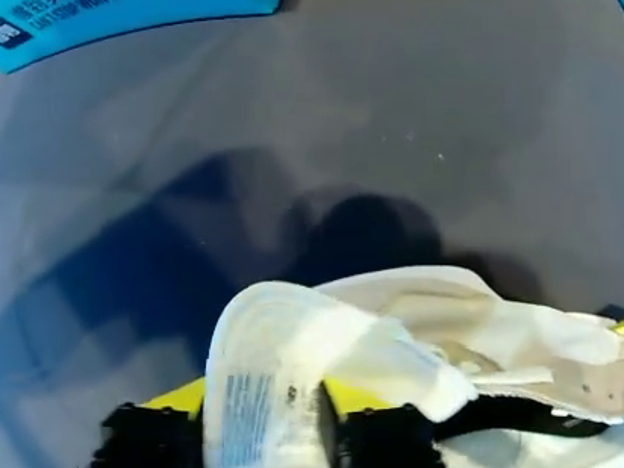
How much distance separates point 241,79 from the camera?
0.632ft

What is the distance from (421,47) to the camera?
0.183 metres

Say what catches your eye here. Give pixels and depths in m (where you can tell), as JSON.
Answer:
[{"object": "shoe", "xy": [515, 386], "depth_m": 0.133}, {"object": "raised tongue", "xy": [261, 409]}]

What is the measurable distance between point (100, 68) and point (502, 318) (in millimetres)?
344

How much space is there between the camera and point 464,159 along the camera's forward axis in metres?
0.178

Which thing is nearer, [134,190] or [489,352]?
[489,352]

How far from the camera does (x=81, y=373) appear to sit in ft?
0.642

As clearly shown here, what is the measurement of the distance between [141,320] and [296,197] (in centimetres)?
13.4

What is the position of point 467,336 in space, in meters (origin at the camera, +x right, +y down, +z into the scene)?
(0.083, 0.052, 0.148)

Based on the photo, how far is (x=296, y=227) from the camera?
185mm

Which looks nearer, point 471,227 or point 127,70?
point 471,227

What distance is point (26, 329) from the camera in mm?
204

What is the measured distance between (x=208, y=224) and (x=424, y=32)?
200 millimetres

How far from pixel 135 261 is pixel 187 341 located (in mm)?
66

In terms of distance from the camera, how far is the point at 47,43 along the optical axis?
18.9 centimetres

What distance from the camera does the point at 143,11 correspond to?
178mm

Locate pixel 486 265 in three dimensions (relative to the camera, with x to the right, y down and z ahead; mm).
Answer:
(108, 17, 175)

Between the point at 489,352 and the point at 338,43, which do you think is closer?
the point at 489,352
